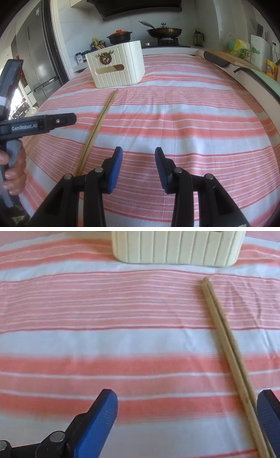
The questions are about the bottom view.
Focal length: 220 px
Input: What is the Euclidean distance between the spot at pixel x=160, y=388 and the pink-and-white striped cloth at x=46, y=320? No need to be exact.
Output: 0.13 metres.
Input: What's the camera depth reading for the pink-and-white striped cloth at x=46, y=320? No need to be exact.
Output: 0.20 metres.
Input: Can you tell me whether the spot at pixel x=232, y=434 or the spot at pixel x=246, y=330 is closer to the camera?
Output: The spot at pixel x=232, y=434.
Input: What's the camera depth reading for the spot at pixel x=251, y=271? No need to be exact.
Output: 0.24 metres.
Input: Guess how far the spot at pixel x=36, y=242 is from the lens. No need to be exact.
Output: 0.29 metres.
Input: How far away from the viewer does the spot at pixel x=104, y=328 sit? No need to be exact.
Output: 0.19 metres.
